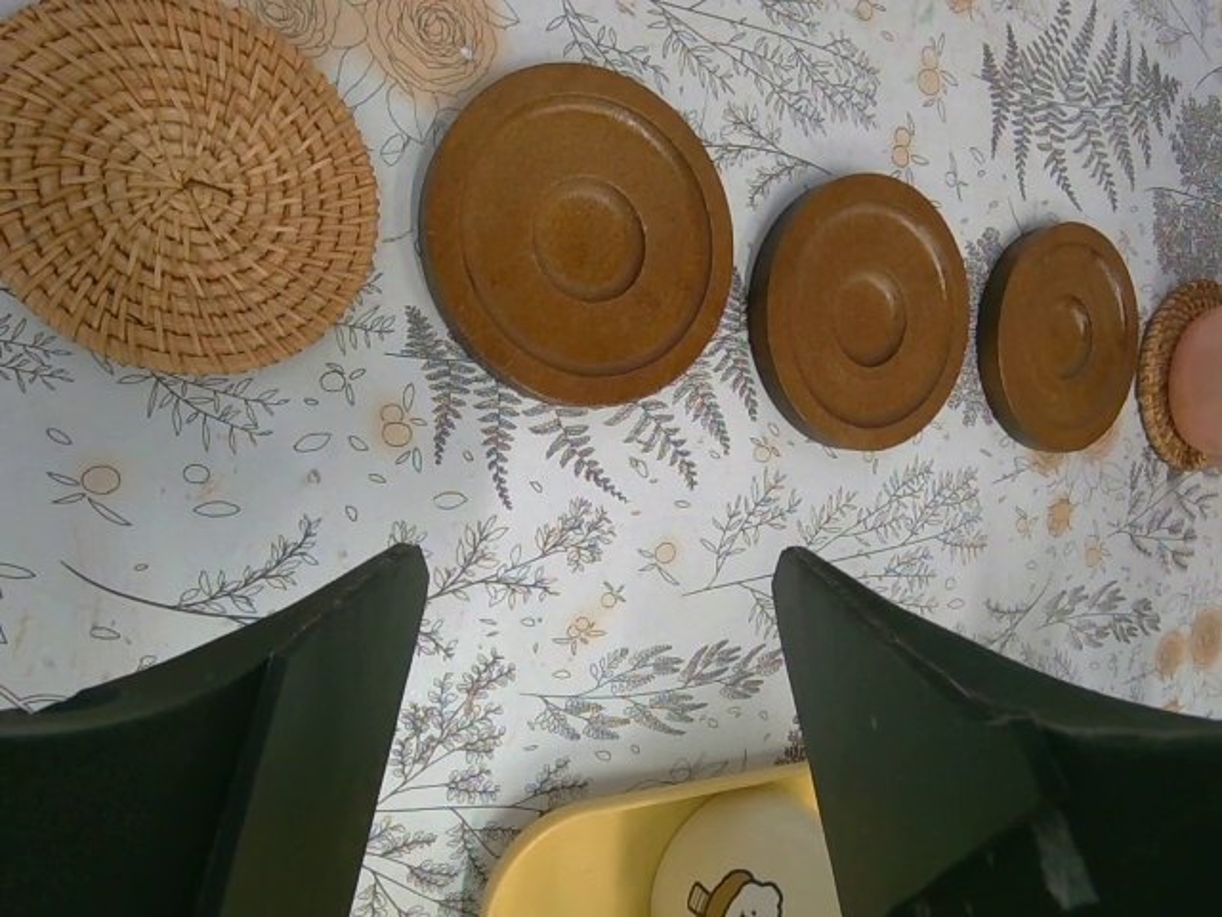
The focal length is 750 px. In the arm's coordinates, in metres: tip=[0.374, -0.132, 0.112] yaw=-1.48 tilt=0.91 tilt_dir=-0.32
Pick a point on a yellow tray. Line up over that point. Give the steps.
Yellow tray: pixel (587, 860)
Where the gripper would land: (459, 509)
Gap right in the image ≈ 0.044 m
Gap up in the image ≈ -0.131 m
Image right, in the arm's axes = (cos(yaw), sin(yaw)) = (cos(-1.48), sin(-1.48)) = (0.091, -0.996)
Image up, in the arm's axes = (-sin(yaw), cos(yaw)) = (0.996, 0.091)
Move = gap right · image right + gap up · image up = 0.044 · (0.091, -0.996) + (-0.131) · (0.996, 0.091) = (-0.126, -0.056) m
New position = tip + move = (0.374, -0.132) + (-0.126, -0.056) = (0.248, -0.188) m
Distance to move = √((-0.126)² + (-0.056)²) = 0.138 m
Lined up before moving (within 0.02 m)? 0.138 ≥ 0.02, so no
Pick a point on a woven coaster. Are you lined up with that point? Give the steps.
Woven coaster: pixel (188, 190)
Where the gripper would land: (459, 509)
Gap right in the image ≈ -0.074 m
Gap up in the image ≈ 0.089 m
Image right, in the arm's axes = (cos(yaw), sin(yaw)) = (cos(-1.48), sin(-1.48)) = (0.091, -0.996)
Image up, in the arm's axes = (-sin(yaw), cos(yaw)) = (0.996, 0.091)
Move = gap right · image right + gap up · image up = -0.074 · (0.091, -0.996) + 0.089 · (0.996, 0.091) = (0.082, 0.082) m
New position = tip + move = (0.374, -0.132) + (0.082, 0.082) = (0.456, -0.050) m
Distance to move = √(0.082² + 0.082²) = 0.116 m
Lined up (within 0.02 m)? 0.116 ≥ 0.02, so no
